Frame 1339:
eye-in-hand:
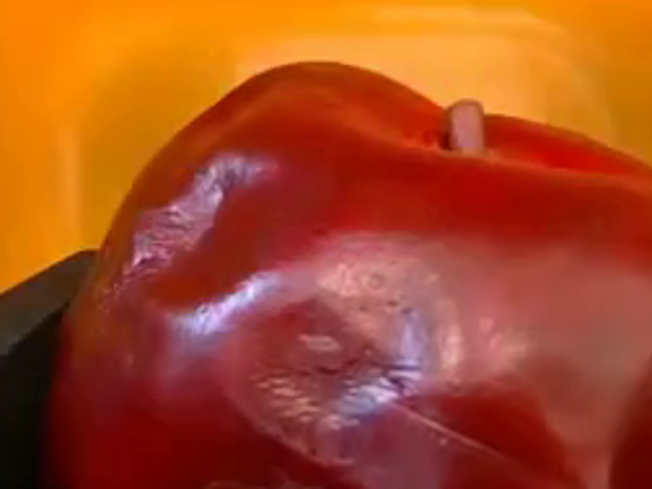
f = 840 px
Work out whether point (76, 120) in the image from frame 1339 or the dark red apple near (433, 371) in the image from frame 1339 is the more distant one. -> point (76, 120) in the image from frame 1339
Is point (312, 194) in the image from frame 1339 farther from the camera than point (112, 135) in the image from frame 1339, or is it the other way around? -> point (112, 135) in the image from frame 1339
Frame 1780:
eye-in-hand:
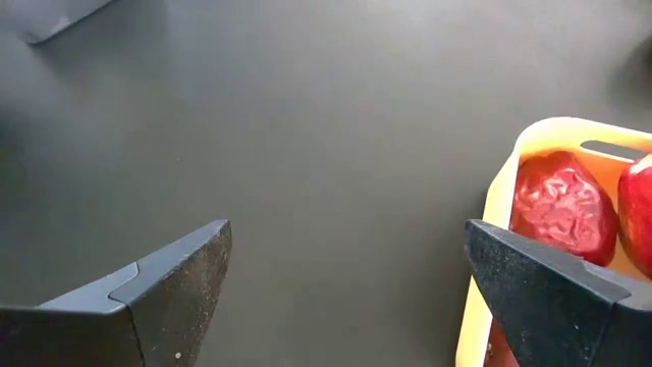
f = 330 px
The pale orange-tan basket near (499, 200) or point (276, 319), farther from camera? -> point (276, 319)
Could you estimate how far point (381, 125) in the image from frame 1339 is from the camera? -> 7.7 centimetres
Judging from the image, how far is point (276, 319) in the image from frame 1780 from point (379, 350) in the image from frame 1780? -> 8.7 centimetres
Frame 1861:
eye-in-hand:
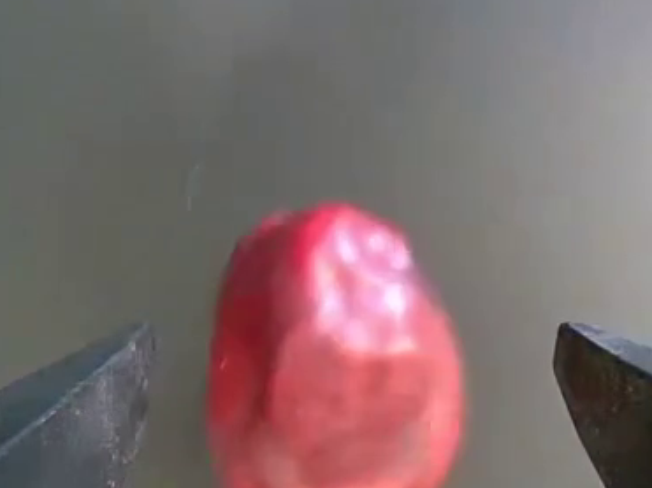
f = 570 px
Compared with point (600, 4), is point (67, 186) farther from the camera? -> no
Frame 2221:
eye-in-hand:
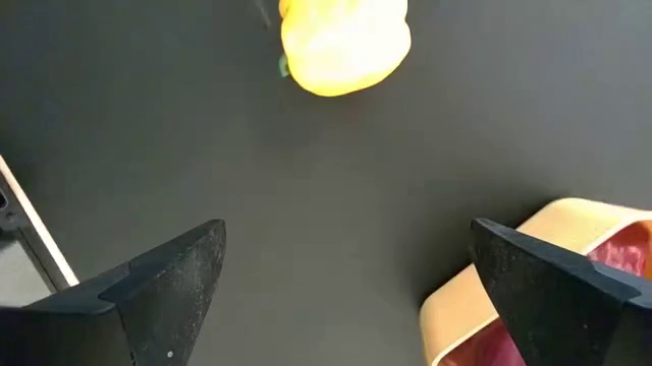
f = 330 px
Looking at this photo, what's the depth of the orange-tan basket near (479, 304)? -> 25.0 centimetres
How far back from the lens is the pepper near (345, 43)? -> 18.9 centimetres
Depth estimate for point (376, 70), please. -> 20.1 centimetres
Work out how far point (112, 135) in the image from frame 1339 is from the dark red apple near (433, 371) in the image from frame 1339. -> 11.2 centimetres
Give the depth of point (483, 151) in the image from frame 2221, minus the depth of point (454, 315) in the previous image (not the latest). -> 8.5 centimetres
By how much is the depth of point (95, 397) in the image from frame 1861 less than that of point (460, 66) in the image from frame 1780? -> 24.2 centimetres
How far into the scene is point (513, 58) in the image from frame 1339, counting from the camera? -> 16.9 centimetres
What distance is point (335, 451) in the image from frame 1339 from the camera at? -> 6.2 centimetres
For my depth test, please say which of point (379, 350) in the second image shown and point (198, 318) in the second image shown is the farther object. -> point (379, 350) in the second image shown
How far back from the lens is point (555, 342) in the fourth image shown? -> 7.3 centimetres
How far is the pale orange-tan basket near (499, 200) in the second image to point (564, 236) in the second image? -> 4.2 centimetres
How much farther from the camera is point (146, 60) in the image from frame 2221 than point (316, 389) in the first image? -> 20.2 centimetres
